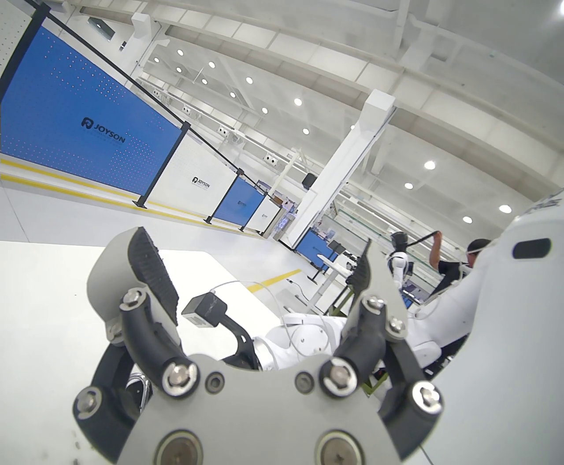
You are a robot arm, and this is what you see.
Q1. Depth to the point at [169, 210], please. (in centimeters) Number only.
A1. 292.0

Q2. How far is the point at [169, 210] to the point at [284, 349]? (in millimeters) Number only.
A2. 3003

